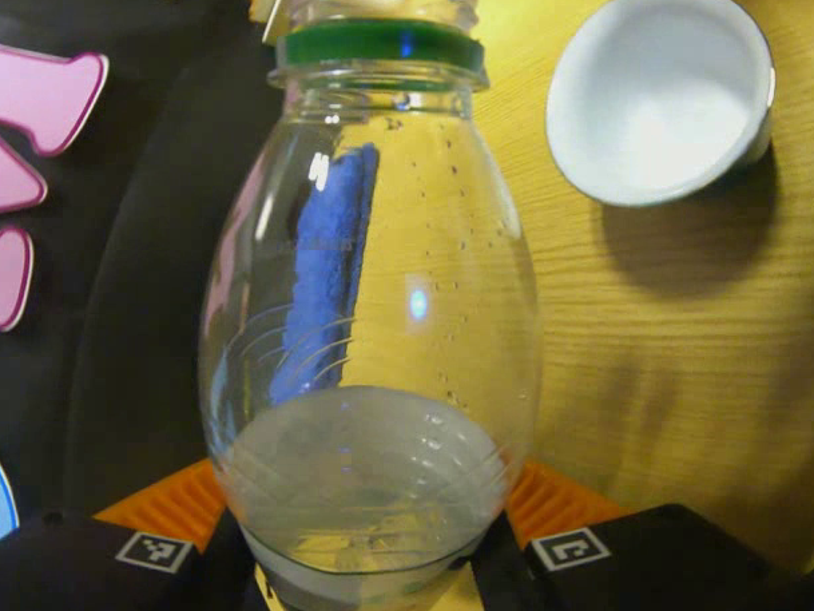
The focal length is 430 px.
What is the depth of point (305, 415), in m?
0.07
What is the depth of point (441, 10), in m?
0.06
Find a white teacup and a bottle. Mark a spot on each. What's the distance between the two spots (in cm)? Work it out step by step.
White teacup: pixel (662, 90), depth ~ 12.9 cm
Bottle: pixel (370, 317), depth ~ 6.4 cm
Gap across the image ~ 14.5 cm
Depth gap = 12.9 - 6.4 = 6.5 cm
Distance = sqrt(gap across the image**2 + depth gap**2) = sqrt(14.5**2 + 6.5**2) = 15.9 cm
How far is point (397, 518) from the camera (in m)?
0.07
